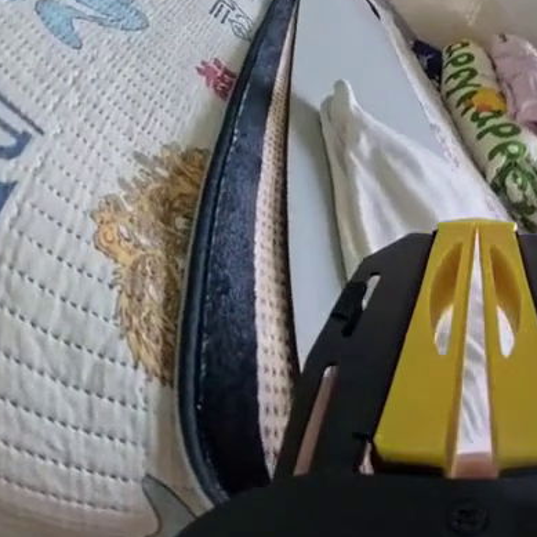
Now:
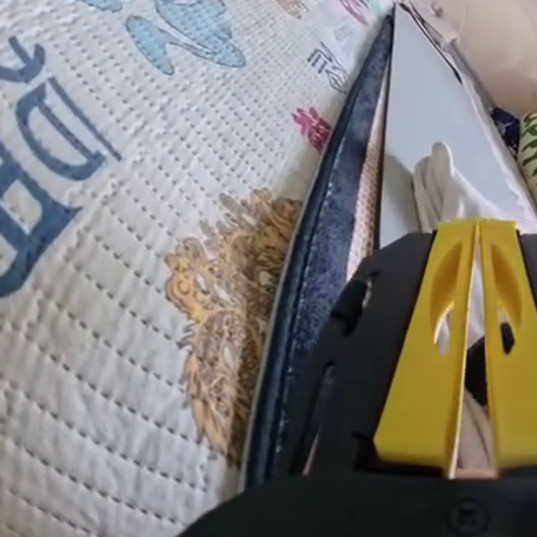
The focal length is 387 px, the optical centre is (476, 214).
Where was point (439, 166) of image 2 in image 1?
[340, 101]
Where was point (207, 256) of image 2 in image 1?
[127, 208]
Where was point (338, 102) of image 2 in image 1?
[242, 50]
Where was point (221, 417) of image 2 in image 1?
[152, 344]
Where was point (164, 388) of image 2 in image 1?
[102, 324]
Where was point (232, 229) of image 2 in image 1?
[147, 182]
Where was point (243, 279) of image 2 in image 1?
[161, 225]
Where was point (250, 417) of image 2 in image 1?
[177, 342]
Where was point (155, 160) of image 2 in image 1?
[73, 130]
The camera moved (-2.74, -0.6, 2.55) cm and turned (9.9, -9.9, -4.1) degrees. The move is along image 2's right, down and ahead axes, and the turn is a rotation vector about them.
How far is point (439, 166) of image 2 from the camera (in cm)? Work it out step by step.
Match in image 1: (340, 101)
Lens distortion: too large to triangulate
Estimated depth ~ 40.4 cm
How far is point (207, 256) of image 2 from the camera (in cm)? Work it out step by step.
Match in image 1: (127, 208)
Lens distortion: too large to triangulate
Estimated depth ~ 16.0 cm
